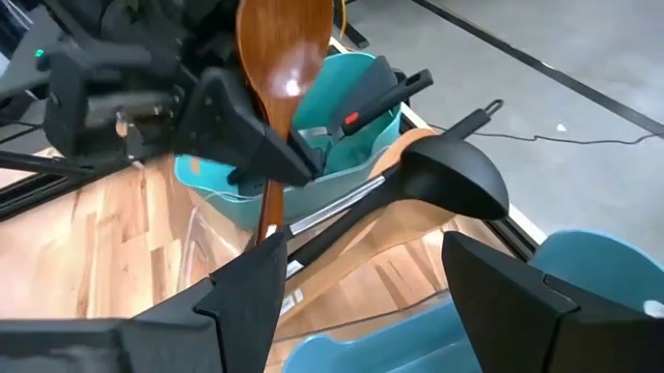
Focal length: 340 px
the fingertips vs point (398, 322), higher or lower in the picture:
higher
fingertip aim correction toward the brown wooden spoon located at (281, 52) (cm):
4.2 to the left and 6.0 up
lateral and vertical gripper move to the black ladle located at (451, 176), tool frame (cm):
7.0 to the right and 2.2 down
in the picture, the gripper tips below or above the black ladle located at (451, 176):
below
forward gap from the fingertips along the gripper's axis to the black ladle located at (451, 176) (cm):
13.1
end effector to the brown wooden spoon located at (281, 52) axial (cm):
10.4
